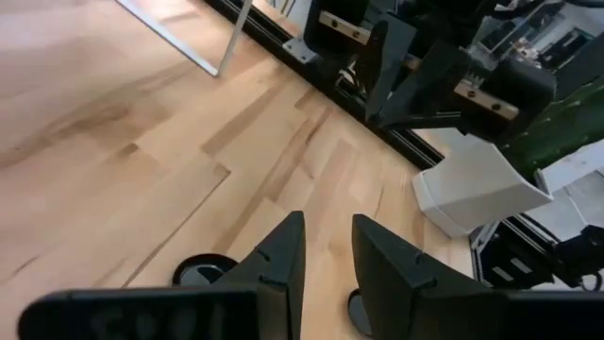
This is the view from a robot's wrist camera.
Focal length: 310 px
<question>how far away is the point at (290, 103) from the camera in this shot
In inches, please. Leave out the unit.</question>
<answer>18.4</answer>
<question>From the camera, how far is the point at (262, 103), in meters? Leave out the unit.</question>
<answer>0.431</answer>
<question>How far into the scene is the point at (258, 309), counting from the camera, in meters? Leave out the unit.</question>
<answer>0.036</answer>
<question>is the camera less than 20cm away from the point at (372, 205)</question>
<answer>no</answer>
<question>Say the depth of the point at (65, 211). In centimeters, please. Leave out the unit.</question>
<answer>22.2</answer>
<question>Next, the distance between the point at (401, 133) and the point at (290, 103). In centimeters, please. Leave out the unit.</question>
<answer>22.9</answer>
